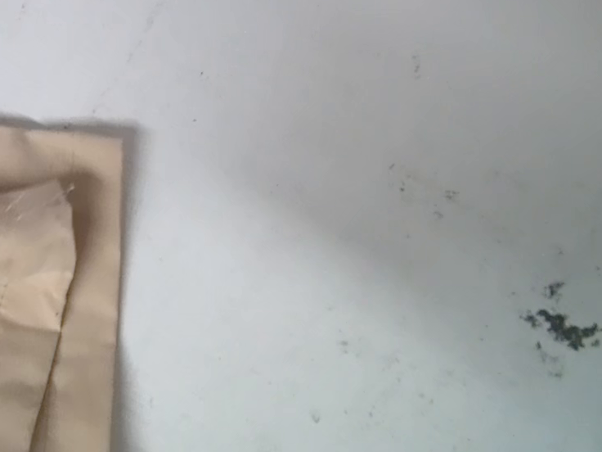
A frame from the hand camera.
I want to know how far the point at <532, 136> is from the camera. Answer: about 26.5cm
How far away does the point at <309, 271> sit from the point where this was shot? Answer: about 23.2cm
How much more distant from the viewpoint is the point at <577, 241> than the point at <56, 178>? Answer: about 5.2cm
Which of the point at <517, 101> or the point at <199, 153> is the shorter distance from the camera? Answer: the point at <199, 153>
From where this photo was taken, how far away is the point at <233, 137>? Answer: about 23.3cm
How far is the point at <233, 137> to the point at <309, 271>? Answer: about 6.0cm
